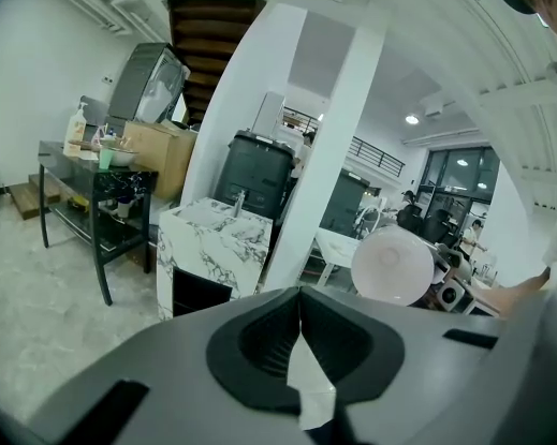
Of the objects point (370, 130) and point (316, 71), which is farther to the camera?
point (370, 130)

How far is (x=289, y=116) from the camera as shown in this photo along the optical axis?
220.80 inches

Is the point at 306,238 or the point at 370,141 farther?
the point at 370,141

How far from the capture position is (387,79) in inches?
130.08

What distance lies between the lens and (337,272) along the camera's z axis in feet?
5.355

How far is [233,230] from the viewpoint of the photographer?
0.971m

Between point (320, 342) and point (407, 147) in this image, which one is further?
point (407, 147)

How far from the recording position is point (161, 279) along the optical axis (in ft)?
2.219

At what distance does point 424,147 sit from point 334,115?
7.694m

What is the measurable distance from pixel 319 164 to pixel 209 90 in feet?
7.880

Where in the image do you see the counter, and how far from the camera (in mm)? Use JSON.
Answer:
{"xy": [213, 235], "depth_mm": 610}

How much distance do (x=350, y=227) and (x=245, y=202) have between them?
100.9 centimetres

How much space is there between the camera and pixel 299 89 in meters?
4.828

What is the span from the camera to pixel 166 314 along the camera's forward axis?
2.443 feet

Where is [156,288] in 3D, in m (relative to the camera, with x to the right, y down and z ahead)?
(-0.995, 0.545, 1.130)

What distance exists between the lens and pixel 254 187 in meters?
1.307

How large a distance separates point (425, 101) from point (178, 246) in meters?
7.041

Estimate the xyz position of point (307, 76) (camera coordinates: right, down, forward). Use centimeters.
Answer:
(82.7, -468.7, 400.3)
